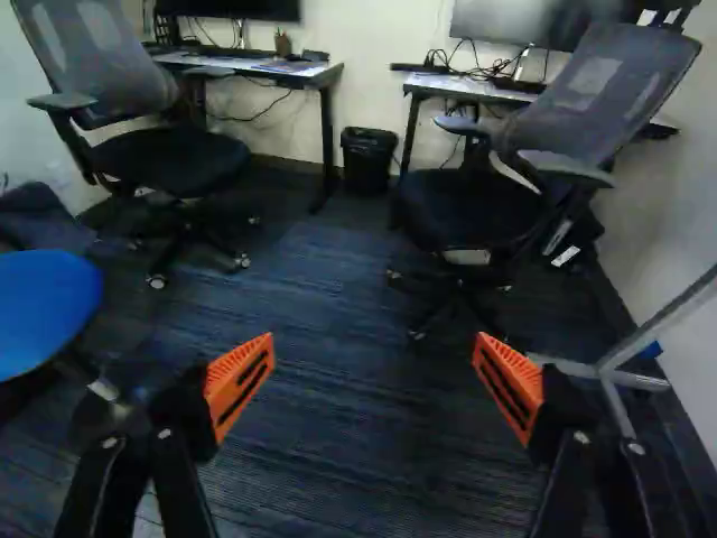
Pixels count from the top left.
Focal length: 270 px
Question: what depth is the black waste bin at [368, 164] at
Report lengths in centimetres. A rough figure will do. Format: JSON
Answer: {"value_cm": 181}

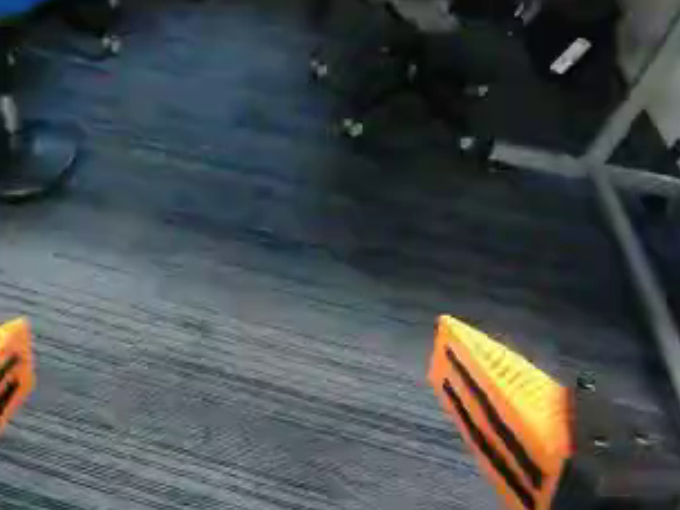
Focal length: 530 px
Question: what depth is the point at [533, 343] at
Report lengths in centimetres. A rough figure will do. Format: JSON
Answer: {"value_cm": 132}

